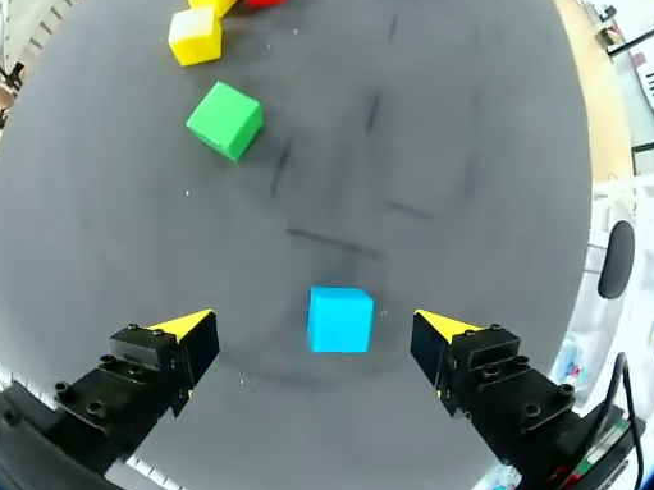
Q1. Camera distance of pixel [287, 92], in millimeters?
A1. 152

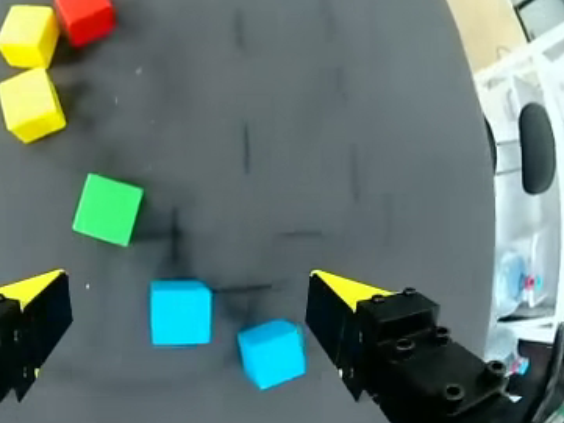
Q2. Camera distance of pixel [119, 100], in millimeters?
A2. 175

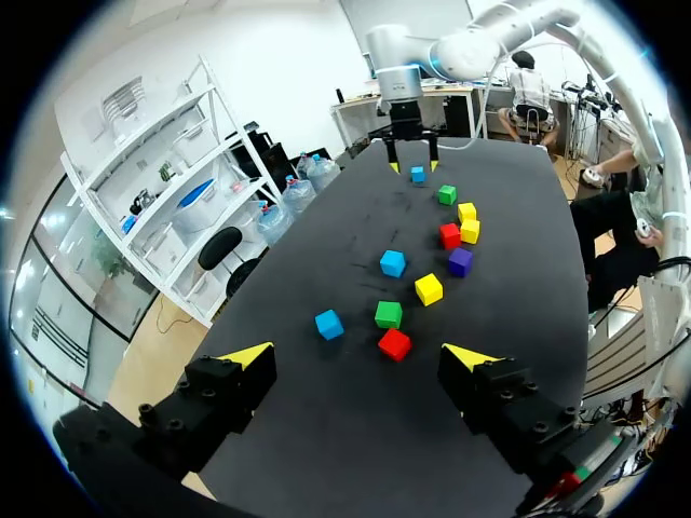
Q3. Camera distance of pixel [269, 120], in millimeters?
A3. 1996

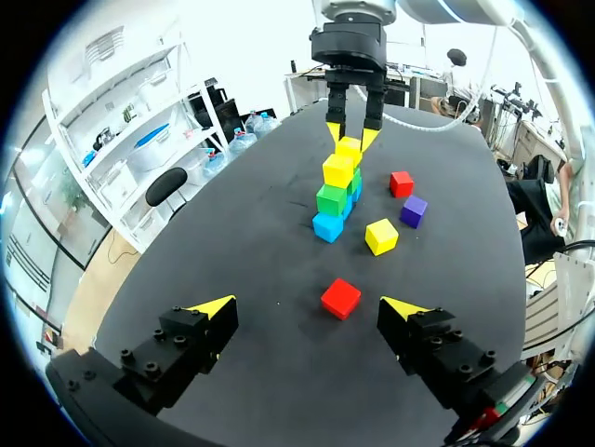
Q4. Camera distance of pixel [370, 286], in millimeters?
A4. 217

